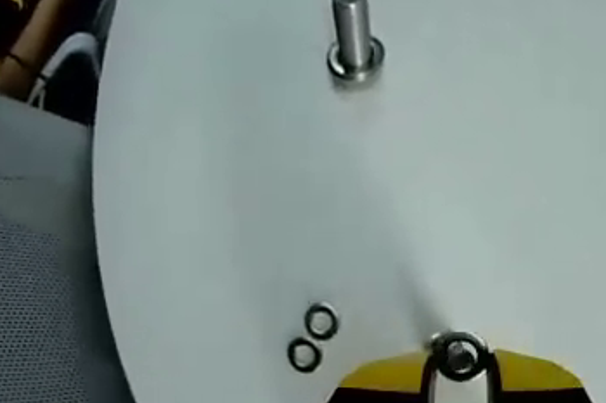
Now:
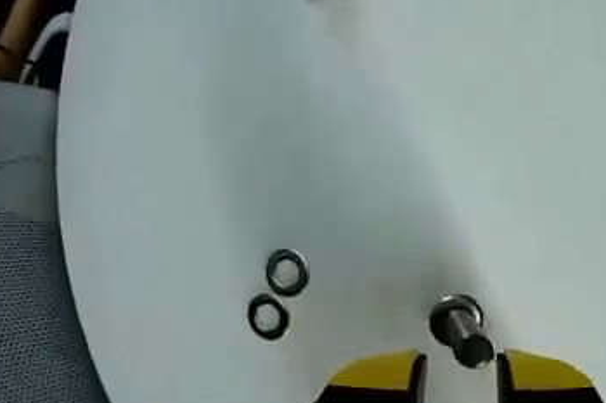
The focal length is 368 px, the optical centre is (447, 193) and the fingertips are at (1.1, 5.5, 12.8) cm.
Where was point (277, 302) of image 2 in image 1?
[313, 344]
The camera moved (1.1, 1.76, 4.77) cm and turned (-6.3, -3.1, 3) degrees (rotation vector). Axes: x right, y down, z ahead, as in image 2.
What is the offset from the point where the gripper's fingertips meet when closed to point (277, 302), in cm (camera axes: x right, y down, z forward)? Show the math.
Match in image 1: (313, 344)
Lens distortion: large, but it has little effect on this depth
With the camera's turn undone = (313, 344) rotated by (6.3, 3.1, -3) degrees = (346, 302)
Shift in x = 346 - 277 = 69 px
Pixels from centre = 346 - 447 = -101 px
Depth = (focal length * move right - pixels from centre * move ahead) / shift = (368 * 1.1 - (-101) * 4.77) / 69 = (404.8 - (-481.77)) / 69 = 886.57 / 69 = 12.8 cm
Right of the camera: about -6.6 cm
Down from the camera: about 4.3 cm
From the fingertips = (right, down, depth) - fingertips = (-6.6, 4.3, 12.8) - (1.1, 5.5, 12.8) = (-7.7, -1.2, 0.0) cm
Between the fingers? no
